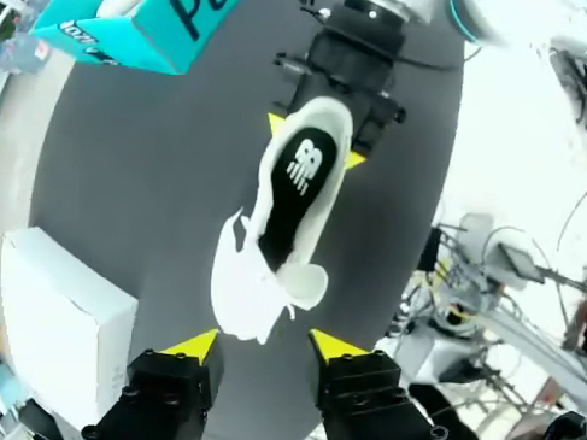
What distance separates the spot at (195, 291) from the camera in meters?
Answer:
Roughly 0.331 m from the viewpoint.
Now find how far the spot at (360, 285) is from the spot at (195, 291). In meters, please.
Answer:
They're about 0.233 m apart.
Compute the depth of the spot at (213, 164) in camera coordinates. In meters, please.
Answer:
Roughly 0.321 m.
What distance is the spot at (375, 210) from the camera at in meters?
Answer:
Somewhere near 0.332 m.
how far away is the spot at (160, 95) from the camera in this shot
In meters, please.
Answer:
Close to 0.311 m.
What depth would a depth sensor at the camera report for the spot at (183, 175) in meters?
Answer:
About 0.320 m from the camera.
